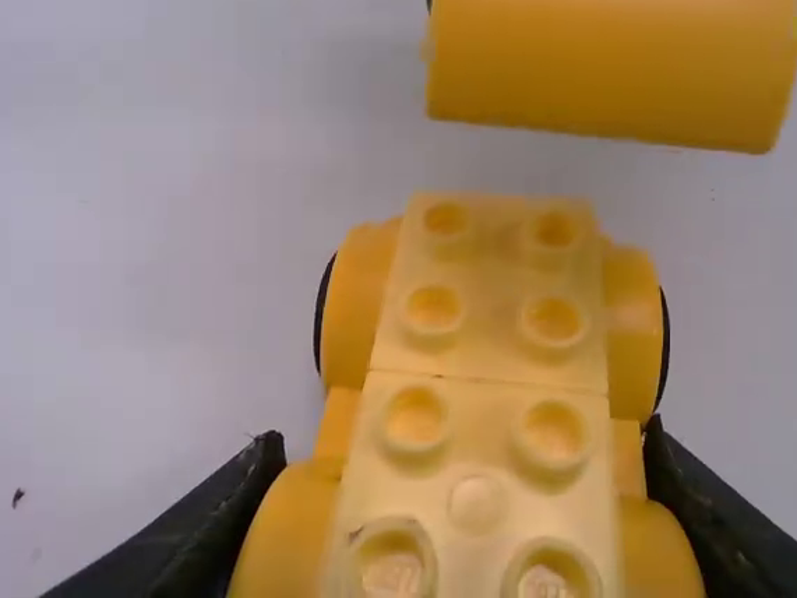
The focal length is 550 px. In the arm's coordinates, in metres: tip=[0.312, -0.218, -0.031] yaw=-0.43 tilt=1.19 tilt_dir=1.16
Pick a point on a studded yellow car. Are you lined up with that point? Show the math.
Studded yellow car: at (478, 410)
Where the gripper would land, going straight down: (450, 465)
Gap right in the image ~ 0.005 m
Gap up in the image ~ -0.006 m (measured parallel to the ground, though from here the point appears above the landing spot)
Image right, in the arm's axes = (cos(yaw), sin(yaw)) = (cos(-0.43), sin(-0.43)) = (0.909, -0.417)
Image up, in the arm's axes = (-sin(yaw), cos(yaw)) = (0.417, 0.909)
Move = gap right * image right + gap up * image up = 0.005 * (0.909, -0.417) + (-0.006) * (0.417, 0.909) = (0.002, -0.008) m
New position = tip + move = (0.312, -0.218) + (0.002, -0.008) = (0.314, -0.226) m
Distance to move = sqrt(0.002**2 + (-0.008)**2) = 0.008 m
Lined up (within 0.02 m)? 0.008 < 0.02, so yes
